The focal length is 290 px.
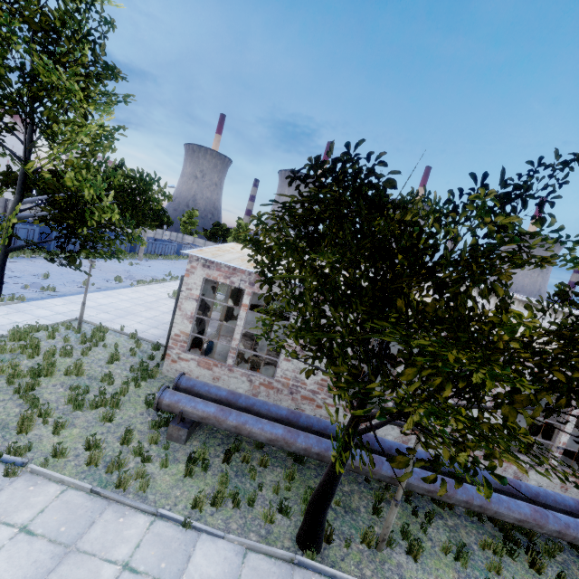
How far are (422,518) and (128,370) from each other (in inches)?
431

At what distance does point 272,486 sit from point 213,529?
1.93 meters

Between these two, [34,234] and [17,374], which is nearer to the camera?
[17,374]

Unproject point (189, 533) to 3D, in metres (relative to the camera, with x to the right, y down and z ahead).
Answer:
(-2.05, 5.00, 5.93)

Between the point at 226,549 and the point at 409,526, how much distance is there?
489cm

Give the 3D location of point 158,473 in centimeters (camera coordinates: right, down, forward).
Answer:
(-321, 452, 711)

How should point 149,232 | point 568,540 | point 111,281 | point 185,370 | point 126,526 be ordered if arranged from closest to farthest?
1. point 126,526
2. point 568,540
3. point 185,370
4. point 111,281
5. point 149,232

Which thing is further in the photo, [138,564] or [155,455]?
[155,455]

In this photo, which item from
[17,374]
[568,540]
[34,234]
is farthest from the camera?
[34,234]

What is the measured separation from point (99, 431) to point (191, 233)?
220 feet

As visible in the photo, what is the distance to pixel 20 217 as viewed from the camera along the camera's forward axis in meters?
7.42

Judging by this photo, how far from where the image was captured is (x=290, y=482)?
7.98 m

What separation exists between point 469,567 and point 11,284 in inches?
933

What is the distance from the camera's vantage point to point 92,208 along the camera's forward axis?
25.4ft

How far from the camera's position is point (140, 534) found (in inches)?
223

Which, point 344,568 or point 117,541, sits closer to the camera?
point 117,541

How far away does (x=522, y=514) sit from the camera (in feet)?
24.7

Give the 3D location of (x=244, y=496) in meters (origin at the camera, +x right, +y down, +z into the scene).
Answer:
(-1.11, 5.11, 7.15)

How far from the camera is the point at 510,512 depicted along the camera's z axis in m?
7.54

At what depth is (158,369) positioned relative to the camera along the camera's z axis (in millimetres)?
11336

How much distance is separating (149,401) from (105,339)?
572cm

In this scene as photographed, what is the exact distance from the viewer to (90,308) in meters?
16.4

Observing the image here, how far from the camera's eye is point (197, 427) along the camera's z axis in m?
9.15
